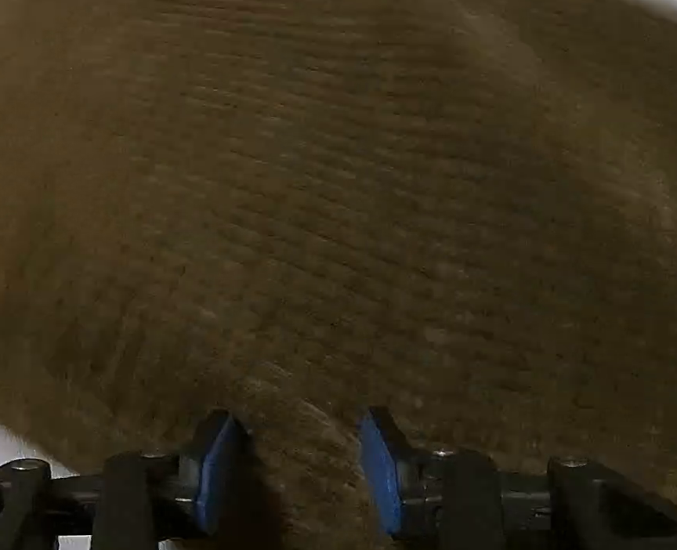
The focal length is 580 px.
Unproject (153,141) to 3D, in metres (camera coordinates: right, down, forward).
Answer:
(-0.067, -0.049, 0.202)

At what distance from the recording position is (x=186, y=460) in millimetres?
103

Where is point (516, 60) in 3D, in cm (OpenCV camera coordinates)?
(6.8, -8.0, 20.5)

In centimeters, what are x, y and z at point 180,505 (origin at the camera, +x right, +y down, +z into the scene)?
(-2.7, 3.9, 9.3)

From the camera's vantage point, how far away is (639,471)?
0.15m

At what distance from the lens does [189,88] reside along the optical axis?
21.1cm

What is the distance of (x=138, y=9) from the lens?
0.769 ft

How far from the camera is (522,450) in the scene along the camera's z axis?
15.3 cm

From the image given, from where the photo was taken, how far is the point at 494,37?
0.689 feet

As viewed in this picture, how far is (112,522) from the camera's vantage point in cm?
7.1

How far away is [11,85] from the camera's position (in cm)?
22.5

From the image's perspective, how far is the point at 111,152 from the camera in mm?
202
